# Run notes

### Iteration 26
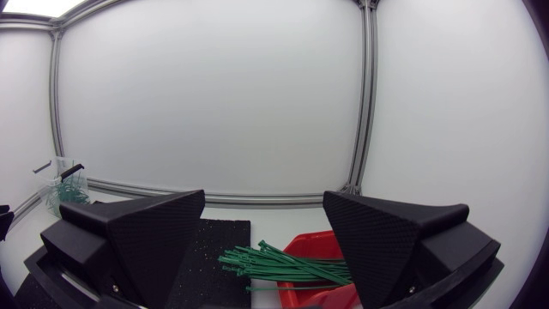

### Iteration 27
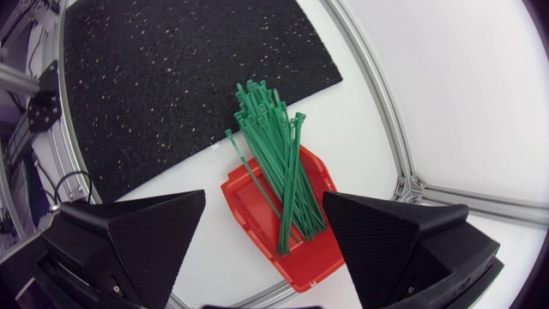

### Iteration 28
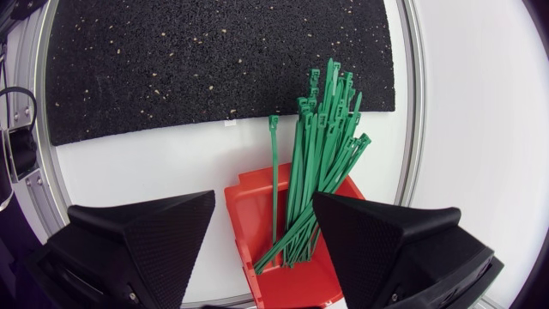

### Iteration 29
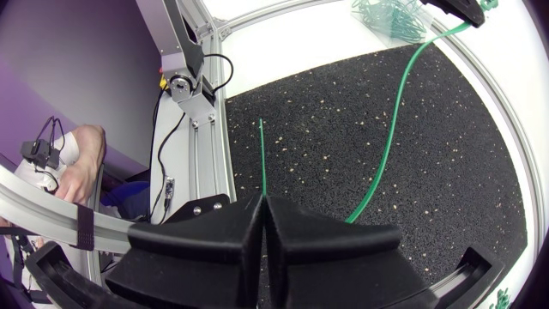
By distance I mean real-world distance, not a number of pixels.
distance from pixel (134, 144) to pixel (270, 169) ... 1450 mm
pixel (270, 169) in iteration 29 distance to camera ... 322 mm
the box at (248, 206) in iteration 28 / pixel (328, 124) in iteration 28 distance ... 170 mm
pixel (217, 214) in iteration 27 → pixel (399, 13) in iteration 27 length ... 570 mm
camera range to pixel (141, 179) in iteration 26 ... 630 mm
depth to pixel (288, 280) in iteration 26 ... 287 mm
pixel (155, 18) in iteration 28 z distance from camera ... 167 mm
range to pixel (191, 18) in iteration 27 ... 322 mm
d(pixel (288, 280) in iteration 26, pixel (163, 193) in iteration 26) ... 517 mm
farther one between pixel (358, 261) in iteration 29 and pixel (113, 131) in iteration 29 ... Pixel (113, 131) in iteration 29
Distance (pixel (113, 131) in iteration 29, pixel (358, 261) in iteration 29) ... 1567 mm
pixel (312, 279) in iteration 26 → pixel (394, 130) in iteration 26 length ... 428 mm
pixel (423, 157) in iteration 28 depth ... 361 mm
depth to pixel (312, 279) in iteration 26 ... 306 mm
